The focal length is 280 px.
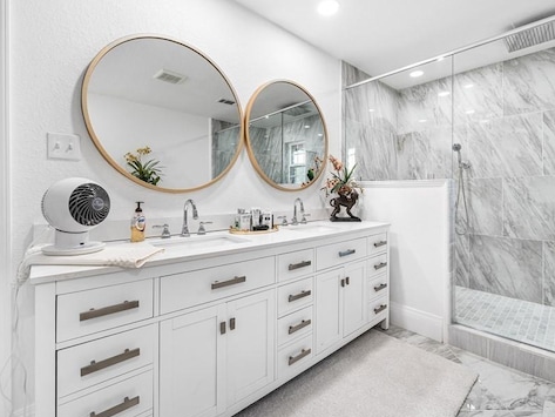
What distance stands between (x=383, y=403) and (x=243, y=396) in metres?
0.75

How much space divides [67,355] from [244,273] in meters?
0.68

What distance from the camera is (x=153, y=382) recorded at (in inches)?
44.7

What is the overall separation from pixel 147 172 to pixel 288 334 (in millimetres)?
1207

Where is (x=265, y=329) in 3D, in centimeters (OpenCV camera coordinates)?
(-5, 61, 148)

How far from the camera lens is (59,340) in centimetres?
95

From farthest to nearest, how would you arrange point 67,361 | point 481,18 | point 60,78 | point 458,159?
point 458,159 → point 481,18 → point 60,78 → point 67,361

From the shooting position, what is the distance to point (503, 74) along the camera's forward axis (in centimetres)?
267

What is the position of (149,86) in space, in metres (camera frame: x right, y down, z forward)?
(-0.74, -0.72, 1.67)

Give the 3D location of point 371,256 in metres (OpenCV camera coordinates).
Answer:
(0.73, 0.36, 2.15)

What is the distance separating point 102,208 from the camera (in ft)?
3.90

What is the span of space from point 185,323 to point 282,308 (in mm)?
533

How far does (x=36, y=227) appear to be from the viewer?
4.43 feet

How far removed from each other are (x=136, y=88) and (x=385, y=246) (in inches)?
81.5

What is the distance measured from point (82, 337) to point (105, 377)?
17 centimetres

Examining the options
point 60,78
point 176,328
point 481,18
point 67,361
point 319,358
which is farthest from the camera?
point 481,18

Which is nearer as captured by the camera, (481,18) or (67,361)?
(67,361)

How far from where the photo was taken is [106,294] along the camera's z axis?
3.39 ft

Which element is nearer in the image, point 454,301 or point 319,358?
point 319,358

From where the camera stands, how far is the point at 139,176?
64.6 inches

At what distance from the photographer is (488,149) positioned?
2.78 meters

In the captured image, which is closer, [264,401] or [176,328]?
[176,328]

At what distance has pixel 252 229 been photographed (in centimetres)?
199
